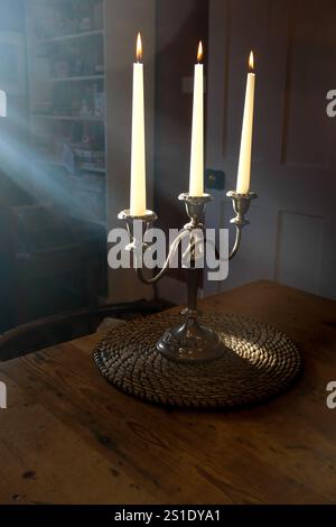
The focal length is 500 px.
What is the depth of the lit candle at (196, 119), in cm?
83.9
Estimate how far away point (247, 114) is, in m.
0.969
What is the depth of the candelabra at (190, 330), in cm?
99.6
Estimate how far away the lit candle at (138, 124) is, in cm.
81.5
